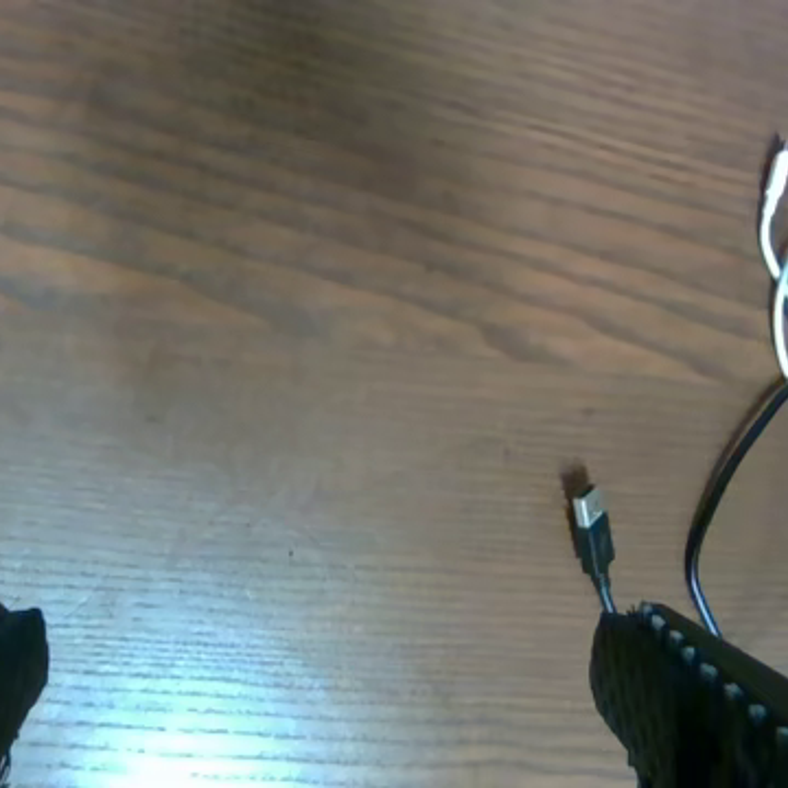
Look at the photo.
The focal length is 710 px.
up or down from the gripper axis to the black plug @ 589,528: down
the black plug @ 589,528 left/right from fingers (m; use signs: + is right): 0.10
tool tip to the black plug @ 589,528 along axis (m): 0.15
